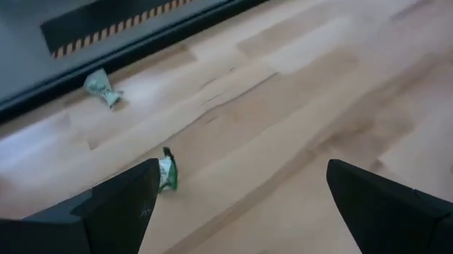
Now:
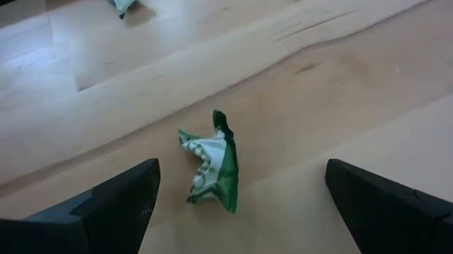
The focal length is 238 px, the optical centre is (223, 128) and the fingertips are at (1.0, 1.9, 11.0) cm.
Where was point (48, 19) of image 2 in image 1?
[67, 113]
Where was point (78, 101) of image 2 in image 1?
[90, 155]
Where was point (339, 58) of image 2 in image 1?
[227, 113]
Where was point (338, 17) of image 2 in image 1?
[225, 92]
